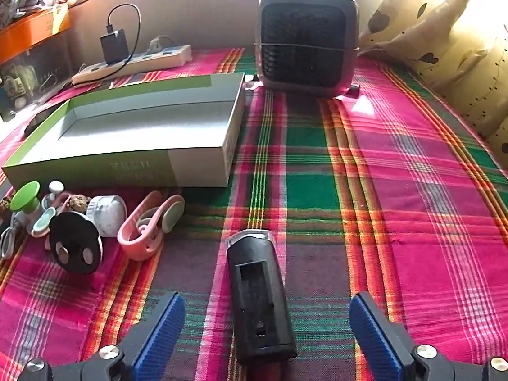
A bar sliding in from the left side of the image would reach which one last, the black oblong gadget or the white jar?
Answer: the black oblong gadget
Is the white jar the wrong answer to 'which is more to the right in this image, the white jar or the black oblong gadget?'
Answer: yes
Cropping in from just one edge, from which edge, bottom or top, would the white jar survive longer than the black oblong gadget?
Answer: bottom
If a hook dragged the black disc horizontally until it reached the nearer side edge of the picture, would it move right or left?
Answer: left
